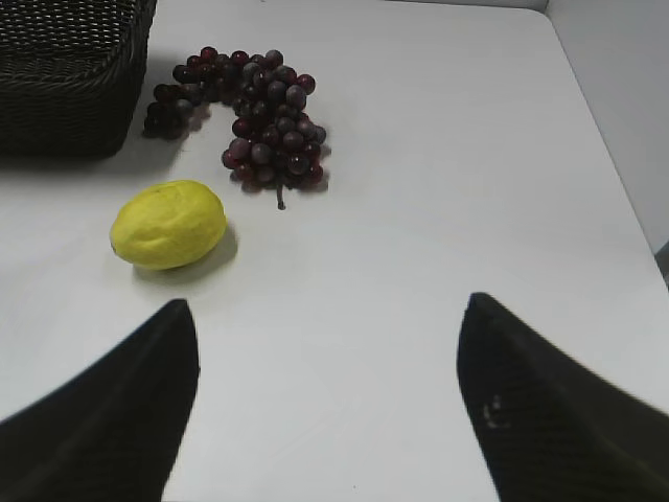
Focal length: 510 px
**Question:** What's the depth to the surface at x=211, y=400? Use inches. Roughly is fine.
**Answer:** 13

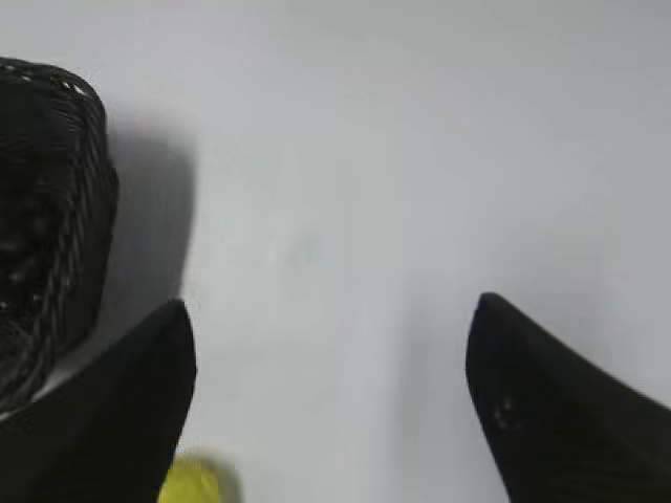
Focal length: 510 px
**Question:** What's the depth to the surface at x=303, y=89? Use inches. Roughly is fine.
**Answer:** 15

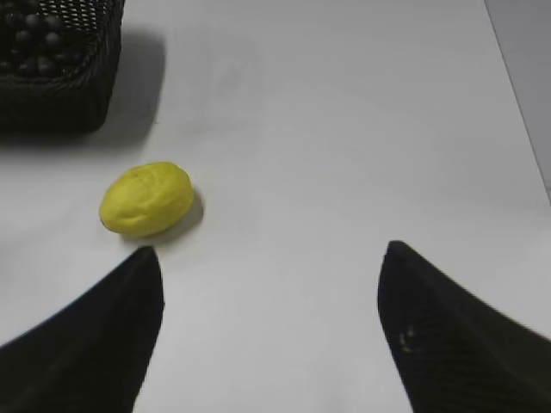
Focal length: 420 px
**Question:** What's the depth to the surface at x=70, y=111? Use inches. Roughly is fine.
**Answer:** 16

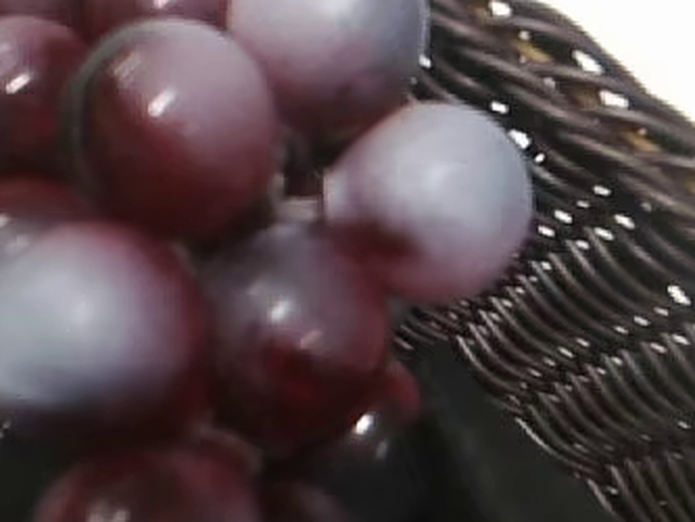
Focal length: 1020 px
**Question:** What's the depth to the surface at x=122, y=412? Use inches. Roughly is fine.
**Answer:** 3

